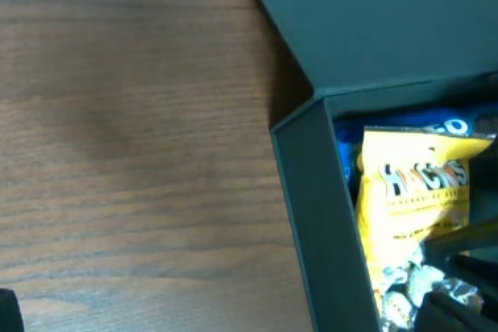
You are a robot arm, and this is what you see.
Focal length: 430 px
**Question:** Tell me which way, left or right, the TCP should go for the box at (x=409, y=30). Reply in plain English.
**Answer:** Right, no doubt.

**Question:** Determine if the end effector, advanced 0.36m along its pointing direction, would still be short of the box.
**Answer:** no

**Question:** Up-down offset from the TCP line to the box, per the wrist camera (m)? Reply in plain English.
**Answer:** Around 0.025m up, I think.

